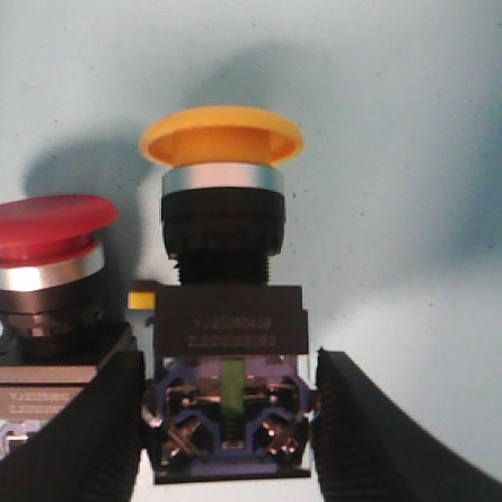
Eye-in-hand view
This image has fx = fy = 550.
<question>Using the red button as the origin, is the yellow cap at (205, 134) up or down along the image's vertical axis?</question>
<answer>up</answer>
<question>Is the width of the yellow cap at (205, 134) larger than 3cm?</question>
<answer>no</answer>
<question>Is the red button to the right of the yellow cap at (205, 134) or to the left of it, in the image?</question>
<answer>left</answer>
